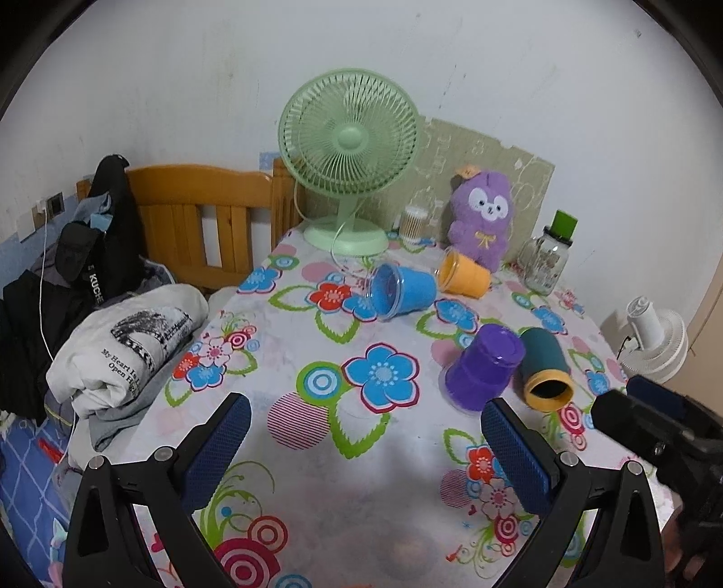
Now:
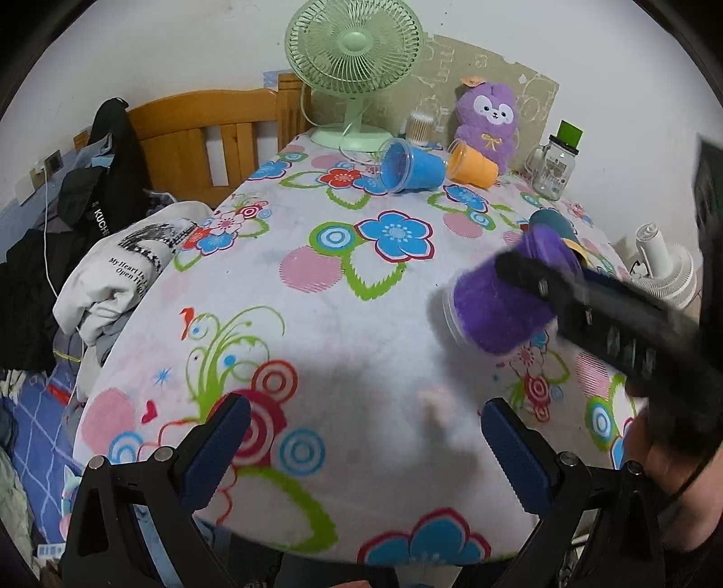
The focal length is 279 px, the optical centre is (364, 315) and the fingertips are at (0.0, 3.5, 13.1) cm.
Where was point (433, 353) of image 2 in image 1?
[409, 507]
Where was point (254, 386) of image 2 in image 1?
[250, 536]
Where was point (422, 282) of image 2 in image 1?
[404, 434]
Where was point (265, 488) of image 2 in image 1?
out of view
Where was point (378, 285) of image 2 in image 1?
[362, 441]
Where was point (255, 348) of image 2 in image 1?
[248, 502]
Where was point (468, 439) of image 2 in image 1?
[436, 578]
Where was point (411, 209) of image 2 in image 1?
[400, 338]
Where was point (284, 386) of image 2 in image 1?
[276, 538]
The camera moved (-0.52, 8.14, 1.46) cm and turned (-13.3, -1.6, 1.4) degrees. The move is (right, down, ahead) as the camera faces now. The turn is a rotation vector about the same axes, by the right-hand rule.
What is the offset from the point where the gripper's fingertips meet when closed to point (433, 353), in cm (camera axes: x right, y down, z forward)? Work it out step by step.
In image 1: (409, 507)
Lens distortion: too large to triangulate
Depth by eye: about 19.9 cm
Right of the camera: about 5.1 cm
Down from the camera: about 2.8 cm
From the fingertips = (right, down, depth) - fingertips = (5.1, 2.8, 19.9) - (0.0, 3.5, 13.1) = (5.1, -0.7, 6.8) cm
Would the fingertips close on that exact spot? no
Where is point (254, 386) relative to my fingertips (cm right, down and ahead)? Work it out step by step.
In image 1: (250, 536)
Lens distortion: too large to triangulate
Depth by eye: about 16.6 cm
Right of the camera: about -7.1 cm
Down from the camera: about 4.5 cm
From the fingertips = (right, down, depth) - fingertips = (-7.1, 4.5, 16.6) - (0.0, 3.5, 13.1) = (-7.1, 1.0, 3.5) cm
Would the fingertips close on that exact spot? no
